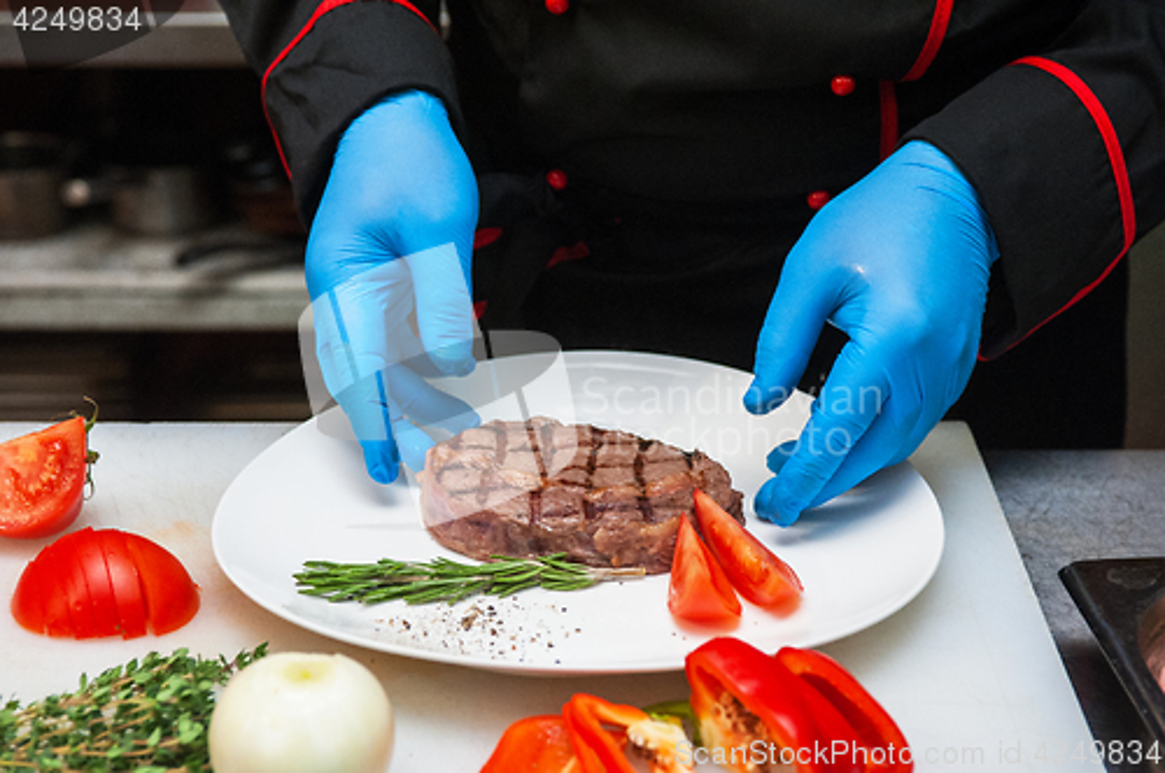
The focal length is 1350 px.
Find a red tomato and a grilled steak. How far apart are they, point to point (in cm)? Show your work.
Red tomato: pixel (103, 587), depth ≈ 49.6 cm
Grilled steak: pixel (565, 492), depth ≈ 55.2 cm
Gap in the image plane ≈ 17.2 cm
Depth gap = 55.2 - 49.6 = 5.6 cm
Straight-line distance = sqrt(gap in the image plane^2 + depth gap^2) = sqrt(17.2^2 + 5.6^2) = 18.1 cm
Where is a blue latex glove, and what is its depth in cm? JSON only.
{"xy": [394, 278], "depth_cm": 57.9}
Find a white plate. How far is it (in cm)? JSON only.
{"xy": [604, 618], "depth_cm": 50.6}
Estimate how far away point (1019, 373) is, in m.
0.695
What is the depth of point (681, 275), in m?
0.675
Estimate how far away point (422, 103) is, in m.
0.598
